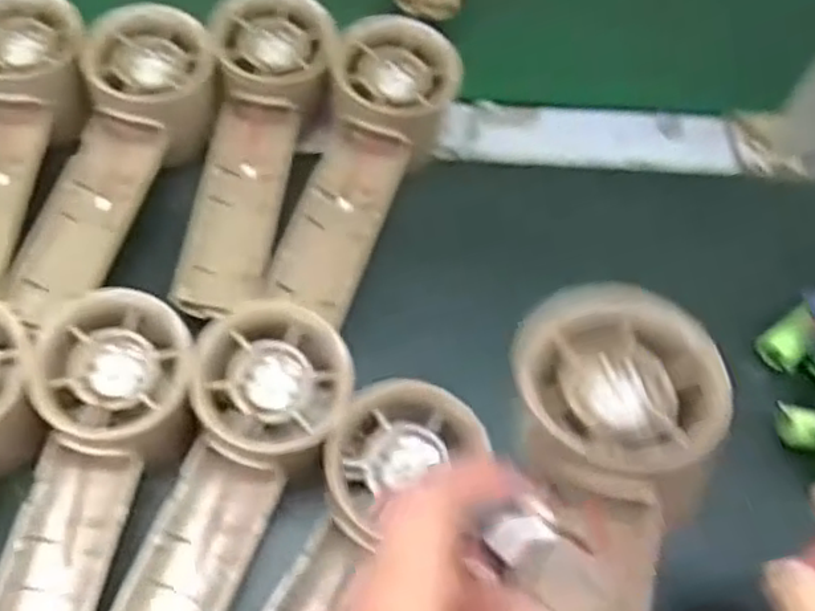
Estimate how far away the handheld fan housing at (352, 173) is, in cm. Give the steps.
Edges: (418, 19), (292, 301)
Actual size ≈ 13.7 cm
Size in the image = √((418 - 292)² + (301 - 19)²) = 309 px
Focal length ≈ 850 px
Depth = focal length × actual size / size in the image = 850 × 13.7 / 309 = 37.7 cm
